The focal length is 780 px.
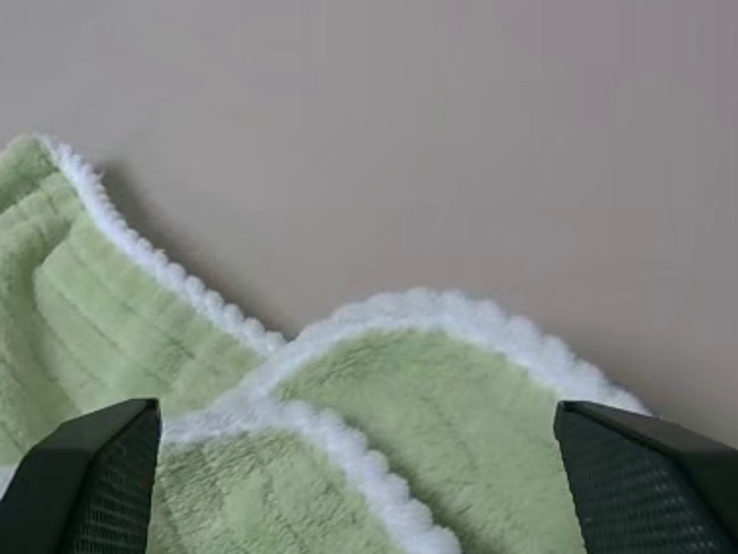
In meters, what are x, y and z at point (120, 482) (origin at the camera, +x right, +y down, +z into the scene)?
(-0.026, 0.022, 0.079)

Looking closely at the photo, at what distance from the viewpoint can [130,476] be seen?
3.26 inches

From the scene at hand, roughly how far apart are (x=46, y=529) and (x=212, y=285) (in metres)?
0.204

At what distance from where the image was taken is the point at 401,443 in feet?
0.517

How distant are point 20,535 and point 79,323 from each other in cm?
19.2

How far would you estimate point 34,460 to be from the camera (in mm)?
73

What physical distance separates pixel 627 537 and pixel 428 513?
60 millimetres

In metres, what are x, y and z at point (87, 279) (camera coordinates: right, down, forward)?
(-0.096, 0.001, 0.256)

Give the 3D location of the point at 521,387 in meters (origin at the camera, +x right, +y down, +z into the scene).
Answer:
(0.030, 0.022, 0.156)

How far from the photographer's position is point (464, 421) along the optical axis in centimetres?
15.7

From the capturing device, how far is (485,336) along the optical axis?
16.4cm

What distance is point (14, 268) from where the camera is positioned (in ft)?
0.878

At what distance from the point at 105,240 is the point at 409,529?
0.171 m

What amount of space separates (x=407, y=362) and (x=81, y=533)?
0.365 feet

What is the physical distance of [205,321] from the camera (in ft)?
0.724

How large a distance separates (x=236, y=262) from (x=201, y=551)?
5.20 inches

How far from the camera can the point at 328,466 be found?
157 millimetres

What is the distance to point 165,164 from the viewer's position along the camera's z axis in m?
0.326
